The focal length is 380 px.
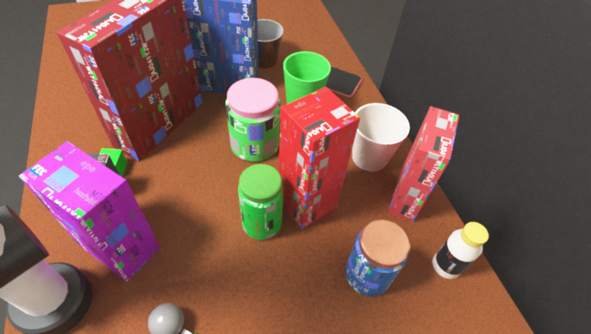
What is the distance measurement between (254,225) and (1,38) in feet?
7.812

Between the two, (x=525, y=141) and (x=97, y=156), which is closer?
(x=97, y=156)

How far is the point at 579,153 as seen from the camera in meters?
0.776

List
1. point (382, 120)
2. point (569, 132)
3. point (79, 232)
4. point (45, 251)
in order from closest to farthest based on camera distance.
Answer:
point (45, 251) < point (79, 232) < point (382, 120) < point (569, 132)

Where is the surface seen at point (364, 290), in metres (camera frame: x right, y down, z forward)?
(0.093, 0.168, 0.521)

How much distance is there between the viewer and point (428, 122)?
525 millimetres

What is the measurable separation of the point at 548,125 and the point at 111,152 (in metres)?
0.875

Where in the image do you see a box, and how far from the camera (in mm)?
(314, 154), 453 mm

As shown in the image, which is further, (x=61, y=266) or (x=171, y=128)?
(x=171, y=128)

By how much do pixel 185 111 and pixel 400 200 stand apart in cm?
41.5

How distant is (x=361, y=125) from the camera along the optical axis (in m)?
0.669

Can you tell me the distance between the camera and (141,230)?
1.649 ft

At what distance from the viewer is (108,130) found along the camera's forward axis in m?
0.631

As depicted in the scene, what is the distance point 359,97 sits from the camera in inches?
31.06

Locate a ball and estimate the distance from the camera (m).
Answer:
(166, 319), 0.464 m

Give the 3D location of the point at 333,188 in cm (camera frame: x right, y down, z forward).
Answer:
(5.5, 3.1, 55.9)

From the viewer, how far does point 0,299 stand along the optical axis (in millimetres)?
1290

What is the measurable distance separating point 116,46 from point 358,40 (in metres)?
2.003

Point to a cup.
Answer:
(380,130)

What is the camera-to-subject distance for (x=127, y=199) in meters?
0.447
